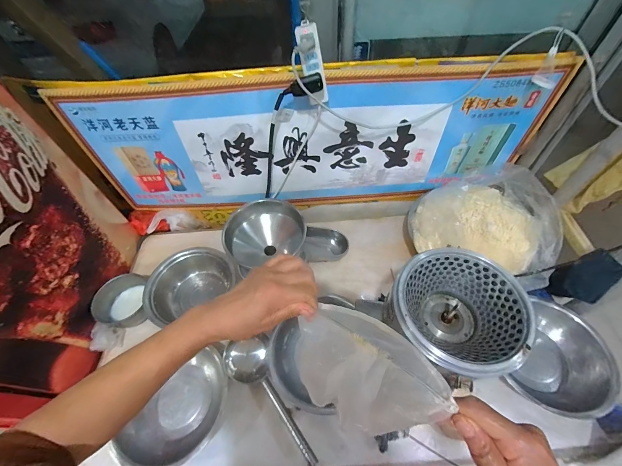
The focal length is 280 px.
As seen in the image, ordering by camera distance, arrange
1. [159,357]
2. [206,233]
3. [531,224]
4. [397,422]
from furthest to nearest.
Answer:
[206,233] > [531,224] > [159,357] > [397,422]

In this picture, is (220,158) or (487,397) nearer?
(487,397)

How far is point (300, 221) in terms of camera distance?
830mm

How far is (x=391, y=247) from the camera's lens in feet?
3.482

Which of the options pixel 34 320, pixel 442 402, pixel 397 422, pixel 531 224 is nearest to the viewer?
pixel 442 402

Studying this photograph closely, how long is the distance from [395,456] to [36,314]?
3.297 ft

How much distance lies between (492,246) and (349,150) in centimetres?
54.2

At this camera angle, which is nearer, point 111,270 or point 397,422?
point 397,422

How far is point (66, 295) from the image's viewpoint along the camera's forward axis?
816 mm

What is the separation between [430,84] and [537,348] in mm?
852

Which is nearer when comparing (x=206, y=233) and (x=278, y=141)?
(x=278, y=141)

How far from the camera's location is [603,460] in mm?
681

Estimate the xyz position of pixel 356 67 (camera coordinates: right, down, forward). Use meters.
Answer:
(0.128, -0.461, 0.775)

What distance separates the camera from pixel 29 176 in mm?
725

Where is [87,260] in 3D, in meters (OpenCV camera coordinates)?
(-0.716, 0.088, 0.895)

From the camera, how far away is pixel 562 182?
903 mm

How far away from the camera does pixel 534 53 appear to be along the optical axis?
0.727 meters

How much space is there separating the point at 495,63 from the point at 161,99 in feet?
3.012

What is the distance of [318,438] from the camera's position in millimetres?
759

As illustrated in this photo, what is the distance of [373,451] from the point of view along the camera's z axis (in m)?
0.717

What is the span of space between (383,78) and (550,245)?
0.700 metres

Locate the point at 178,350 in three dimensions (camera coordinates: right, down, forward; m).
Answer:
(-0.148, 0.131, 0.310)

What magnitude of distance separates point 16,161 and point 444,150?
4.022 ft
